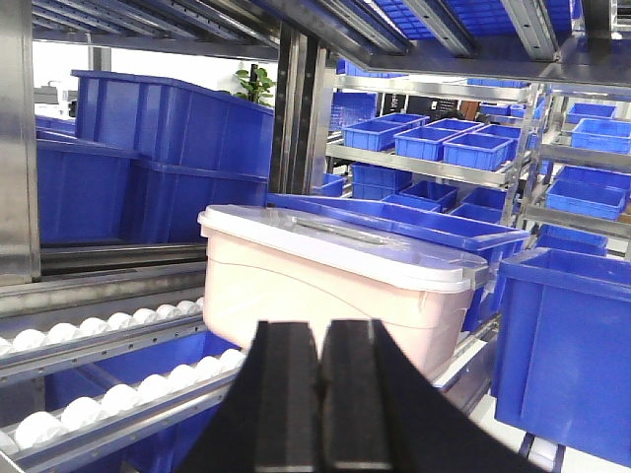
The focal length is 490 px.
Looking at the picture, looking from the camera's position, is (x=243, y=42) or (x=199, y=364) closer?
(x=199, y=364)

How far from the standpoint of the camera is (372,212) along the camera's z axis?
1011mm

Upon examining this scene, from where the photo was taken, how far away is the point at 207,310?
1.875ft

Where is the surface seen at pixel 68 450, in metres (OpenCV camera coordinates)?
(-0.185, 0.173, 0.367)

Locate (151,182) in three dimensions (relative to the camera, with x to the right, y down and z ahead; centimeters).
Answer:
(-29.1, -6.5, 86.9)

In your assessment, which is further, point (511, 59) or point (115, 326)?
point (511, 59)

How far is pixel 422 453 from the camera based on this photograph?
0.068m

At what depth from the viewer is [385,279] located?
1.399ft

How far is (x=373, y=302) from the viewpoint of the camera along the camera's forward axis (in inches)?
17.63

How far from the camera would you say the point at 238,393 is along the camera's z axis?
0.088 m

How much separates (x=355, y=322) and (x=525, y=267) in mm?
405

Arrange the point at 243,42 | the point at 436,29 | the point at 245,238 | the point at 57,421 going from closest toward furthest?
the point at 57,421 < the point at 245,238 < the point at 436,29 < the point at 243,42

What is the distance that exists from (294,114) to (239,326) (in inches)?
20.38

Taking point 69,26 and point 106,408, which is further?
point 69,26

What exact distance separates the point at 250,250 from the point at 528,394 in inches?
12.32

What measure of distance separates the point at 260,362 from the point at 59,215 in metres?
0.799

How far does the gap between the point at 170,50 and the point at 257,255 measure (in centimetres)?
89.0

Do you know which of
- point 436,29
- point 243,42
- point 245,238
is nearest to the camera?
point 245,238

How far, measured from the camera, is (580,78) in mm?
873

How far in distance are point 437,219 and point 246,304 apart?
1.755ft

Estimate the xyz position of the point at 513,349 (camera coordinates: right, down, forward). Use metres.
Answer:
(0.196, 0.129, 0.488)

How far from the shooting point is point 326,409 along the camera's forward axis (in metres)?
0.087

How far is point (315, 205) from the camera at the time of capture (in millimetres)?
723
